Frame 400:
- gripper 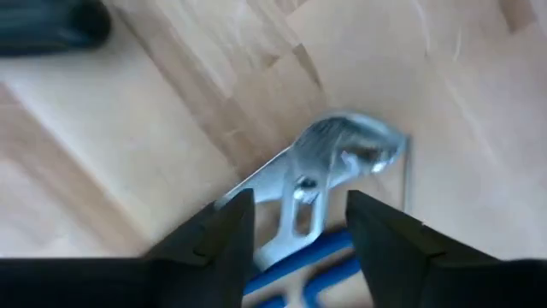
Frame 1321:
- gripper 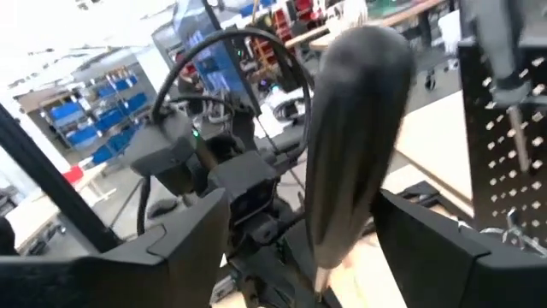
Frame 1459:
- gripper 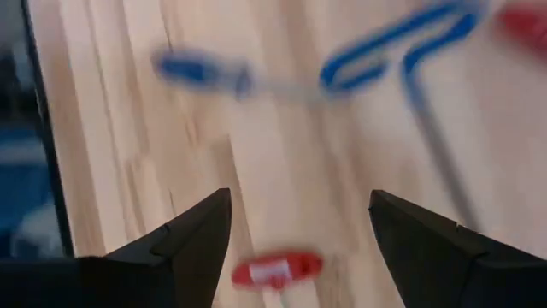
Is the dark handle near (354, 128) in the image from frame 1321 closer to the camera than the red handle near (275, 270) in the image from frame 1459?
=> yes
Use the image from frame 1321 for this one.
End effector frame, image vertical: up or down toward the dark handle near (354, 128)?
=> up
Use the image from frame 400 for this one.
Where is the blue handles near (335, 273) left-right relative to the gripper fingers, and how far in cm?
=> right 2.2cm
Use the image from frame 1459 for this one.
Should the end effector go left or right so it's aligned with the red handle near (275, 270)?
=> left
